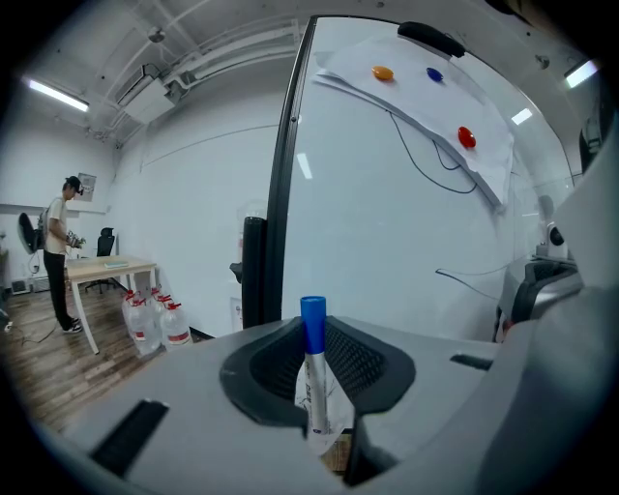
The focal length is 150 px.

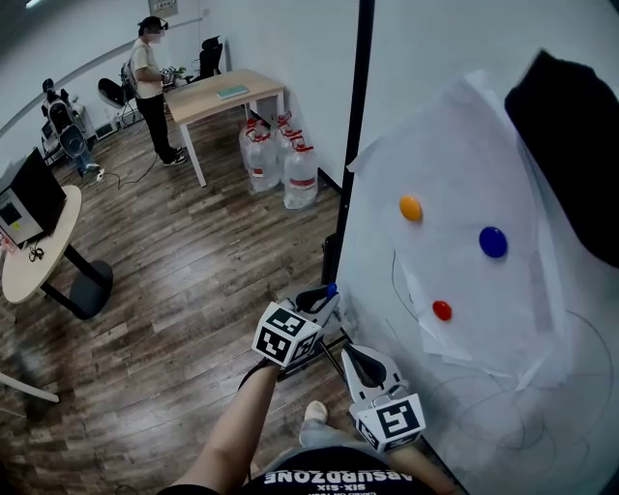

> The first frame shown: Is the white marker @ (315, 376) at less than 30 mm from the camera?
no
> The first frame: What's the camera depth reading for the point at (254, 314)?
135 mm
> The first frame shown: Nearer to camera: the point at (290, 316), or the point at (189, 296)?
the point at (290, 316)
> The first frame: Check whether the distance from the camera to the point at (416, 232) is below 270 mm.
yes
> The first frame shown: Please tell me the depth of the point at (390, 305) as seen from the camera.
128 mm
